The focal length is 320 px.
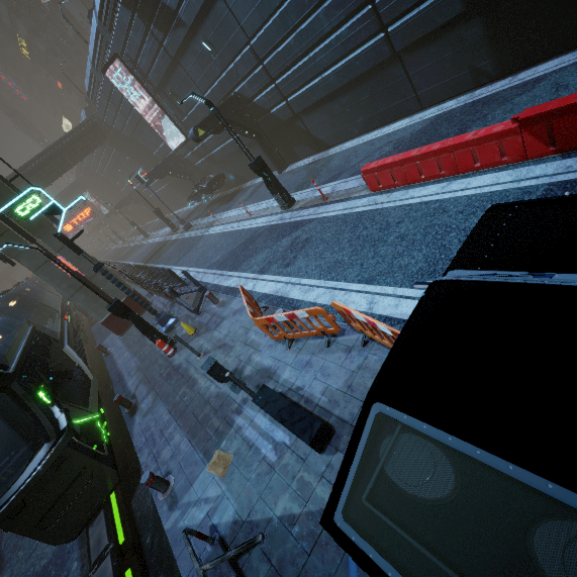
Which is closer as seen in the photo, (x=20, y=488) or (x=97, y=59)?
(x=20, y=488)

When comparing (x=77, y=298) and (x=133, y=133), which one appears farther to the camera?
(x=133, y=133)

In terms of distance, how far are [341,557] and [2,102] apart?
9425cm

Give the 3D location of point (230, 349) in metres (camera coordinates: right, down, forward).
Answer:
(-1.59, 1.66, 8.99)

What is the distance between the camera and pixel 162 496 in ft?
22.0

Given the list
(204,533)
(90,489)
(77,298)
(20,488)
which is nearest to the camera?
(204,533)

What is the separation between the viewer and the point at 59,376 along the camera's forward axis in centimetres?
976

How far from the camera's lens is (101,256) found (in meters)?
64.1

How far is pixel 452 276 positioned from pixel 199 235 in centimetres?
1996

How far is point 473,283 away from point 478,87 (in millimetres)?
11626

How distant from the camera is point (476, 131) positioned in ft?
23.7

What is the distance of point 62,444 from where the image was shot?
734 centimetres

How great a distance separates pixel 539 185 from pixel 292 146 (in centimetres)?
1430

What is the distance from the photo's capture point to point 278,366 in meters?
7.24

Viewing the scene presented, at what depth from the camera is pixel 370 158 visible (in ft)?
40.2

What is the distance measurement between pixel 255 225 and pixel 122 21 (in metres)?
14.9

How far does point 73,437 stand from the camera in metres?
8.19

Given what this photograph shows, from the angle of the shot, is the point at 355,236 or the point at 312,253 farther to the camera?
the point at 312,253

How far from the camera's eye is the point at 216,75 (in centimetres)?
1725

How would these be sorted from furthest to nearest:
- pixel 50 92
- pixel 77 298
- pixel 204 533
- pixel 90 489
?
pixel 50 92 → pixel 77 298 → pixel 90 489 → pixel 204 533

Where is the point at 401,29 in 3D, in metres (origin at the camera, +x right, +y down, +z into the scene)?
(3.74, -8.56, 10.37)

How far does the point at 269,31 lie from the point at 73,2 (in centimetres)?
4552

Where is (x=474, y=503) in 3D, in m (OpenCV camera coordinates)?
(1.17, 1.35, 2.10)
